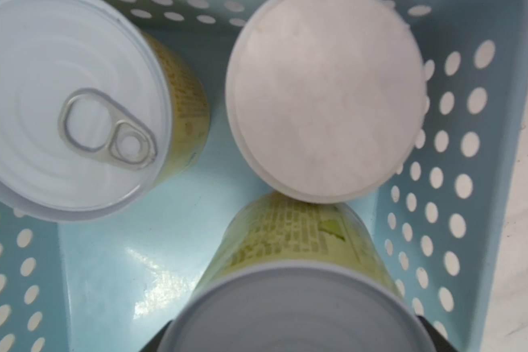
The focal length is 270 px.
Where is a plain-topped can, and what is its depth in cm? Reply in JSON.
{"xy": [325, 88], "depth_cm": 8.5}
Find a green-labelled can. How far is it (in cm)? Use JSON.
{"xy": [296, 344], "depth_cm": 6.6}
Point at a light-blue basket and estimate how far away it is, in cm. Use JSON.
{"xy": [111, 260], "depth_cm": 16.5}
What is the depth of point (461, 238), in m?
0.10
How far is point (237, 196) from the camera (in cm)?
16.5
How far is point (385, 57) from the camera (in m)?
0.09
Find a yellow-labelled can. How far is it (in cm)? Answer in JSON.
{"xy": [52, 100], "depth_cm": 9.2}
